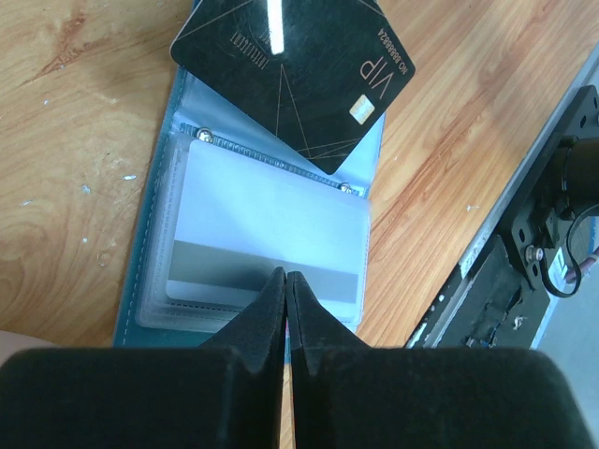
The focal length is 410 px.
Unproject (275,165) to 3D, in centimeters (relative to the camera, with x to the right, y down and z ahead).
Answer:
(-1.0, -2.3, 16.0)

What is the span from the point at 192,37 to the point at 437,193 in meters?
0.170

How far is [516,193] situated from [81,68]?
290mm

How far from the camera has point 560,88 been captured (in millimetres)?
343

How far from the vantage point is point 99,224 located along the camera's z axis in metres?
0.130

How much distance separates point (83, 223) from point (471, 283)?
0.235m

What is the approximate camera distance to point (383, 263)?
214 mm

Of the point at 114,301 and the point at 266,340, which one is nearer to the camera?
the point at 266,340

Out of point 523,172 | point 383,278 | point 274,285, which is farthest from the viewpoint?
point 523,172

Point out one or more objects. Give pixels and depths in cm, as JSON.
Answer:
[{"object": "black card", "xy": [294, 79], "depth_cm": 13.9}, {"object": "open wallet", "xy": [179, 112], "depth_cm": 13.9}]

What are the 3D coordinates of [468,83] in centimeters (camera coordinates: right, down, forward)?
(10.7, -8.9, 25.8)

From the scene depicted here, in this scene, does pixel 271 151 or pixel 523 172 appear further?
pixel 523 172

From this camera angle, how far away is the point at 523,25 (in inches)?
11.86

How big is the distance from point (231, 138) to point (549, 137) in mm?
293

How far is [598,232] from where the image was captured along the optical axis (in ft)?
1.326

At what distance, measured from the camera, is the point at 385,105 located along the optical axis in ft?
0.518

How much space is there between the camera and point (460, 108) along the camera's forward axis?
254 millimetres

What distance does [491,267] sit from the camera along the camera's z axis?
284 millimetres
